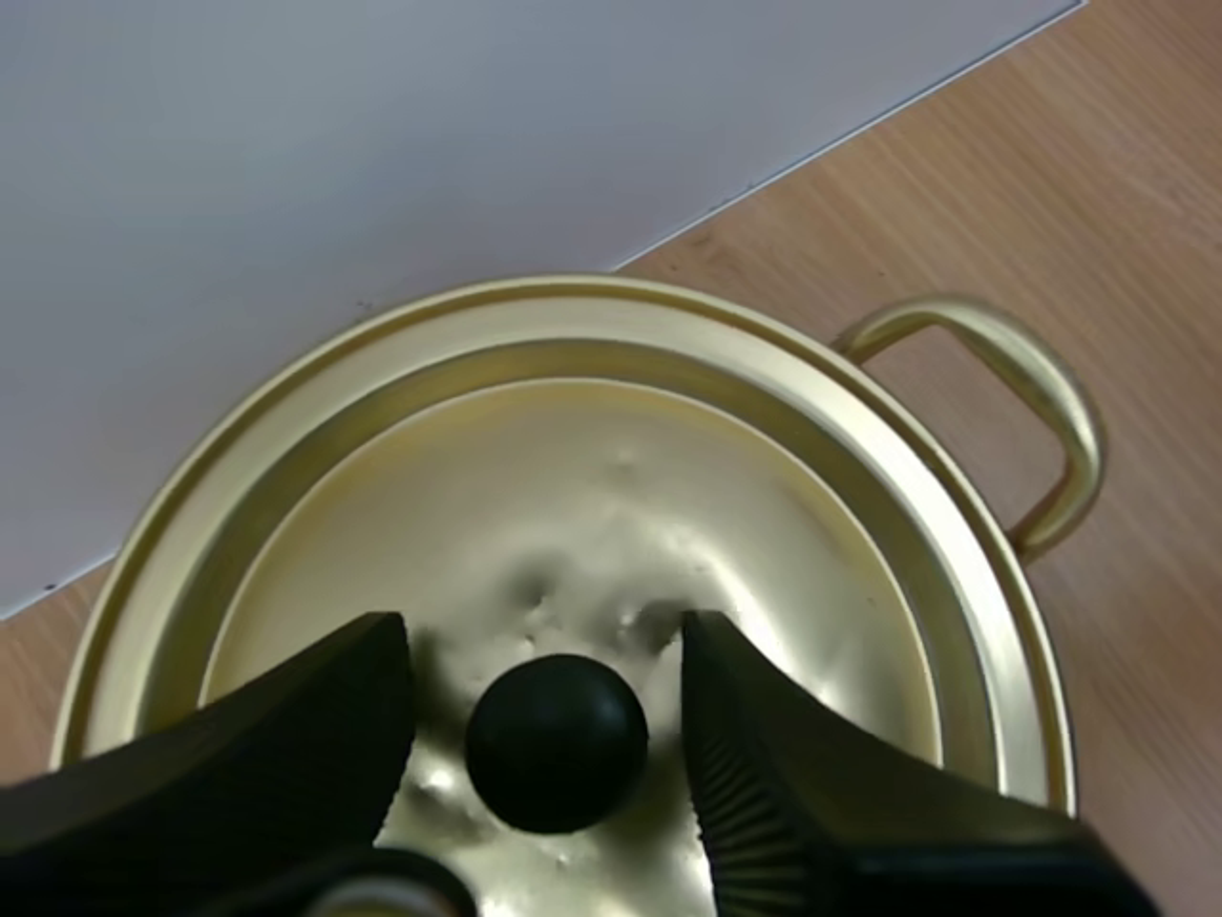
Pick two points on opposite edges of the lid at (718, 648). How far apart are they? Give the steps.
Real size: about 16.7 cm
Endpoints: (187, 459), (1072, 774)
Size in pixels = sqrt((1072 - 187)^2 + (774 - 459)^2) = 939 px
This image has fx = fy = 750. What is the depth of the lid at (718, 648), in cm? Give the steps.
Depth = focal length * real size / size in pixels = 750 * 16.7 / 939 = 13.3 cm
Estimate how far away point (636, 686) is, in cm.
13.0
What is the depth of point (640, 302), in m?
0.145
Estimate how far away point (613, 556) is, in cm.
13.8
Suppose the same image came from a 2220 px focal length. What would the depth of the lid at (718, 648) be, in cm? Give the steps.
Depth = focal length * real size / size in pixels = 2220 * 16.7 / 939 = 39.5 cm
